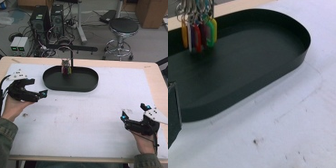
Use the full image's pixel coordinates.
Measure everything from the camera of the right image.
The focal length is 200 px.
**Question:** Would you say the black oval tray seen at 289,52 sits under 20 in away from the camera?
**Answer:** yes

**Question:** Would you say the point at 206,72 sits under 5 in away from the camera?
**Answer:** no

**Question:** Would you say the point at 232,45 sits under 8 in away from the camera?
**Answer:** no

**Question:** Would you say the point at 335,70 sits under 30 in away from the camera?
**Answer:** yes

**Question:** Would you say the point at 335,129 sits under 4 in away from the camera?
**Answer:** no

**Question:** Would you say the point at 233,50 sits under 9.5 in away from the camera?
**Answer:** no

